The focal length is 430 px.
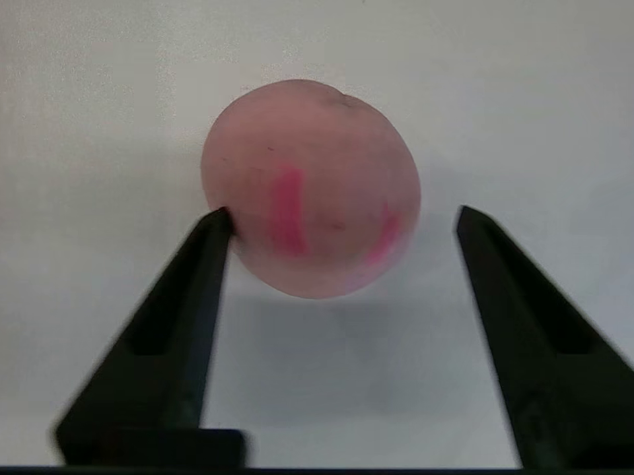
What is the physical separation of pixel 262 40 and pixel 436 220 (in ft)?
0.317

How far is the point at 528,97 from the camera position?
179 millimetres

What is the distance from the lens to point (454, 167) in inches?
6.95

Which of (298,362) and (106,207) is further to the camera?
(298,362)

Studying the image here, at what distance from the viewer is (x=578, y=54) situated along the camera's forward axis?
0.178 meters

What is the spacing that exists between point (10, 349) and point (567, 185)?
0.778 feet

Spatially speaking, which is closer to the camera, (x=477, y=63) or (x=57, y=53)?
(x=57, y=53)

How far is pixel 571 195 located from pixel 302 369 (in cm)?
13.9

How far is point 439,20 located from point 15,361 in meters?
0.209

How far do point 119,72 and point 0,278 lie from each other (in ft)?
0.288

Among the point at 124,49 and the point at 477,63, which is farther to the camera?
the point at 477,63

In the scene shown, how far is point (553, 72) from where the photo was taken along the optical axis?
178mm

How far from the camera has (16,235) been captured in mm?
152

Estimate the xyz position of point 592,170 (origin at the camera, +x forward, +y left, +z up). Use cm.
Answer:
(18.8, -11.9, 2.9)

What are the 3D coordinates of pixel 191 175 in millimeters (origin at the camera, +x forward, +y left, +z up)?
(159, 47, 23)

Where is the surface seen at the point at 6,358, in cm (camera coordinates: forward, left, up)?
(15.8, 11.9, -4.6)

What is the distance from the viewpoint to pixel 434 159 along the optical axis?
0.174m

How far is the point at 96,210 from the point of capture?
0.511 ft

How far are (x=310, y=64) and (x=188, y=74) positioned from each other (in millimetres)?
45

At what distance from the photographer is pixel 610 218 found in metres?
0.192

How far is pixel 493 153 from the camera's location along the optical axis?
0.589 ft
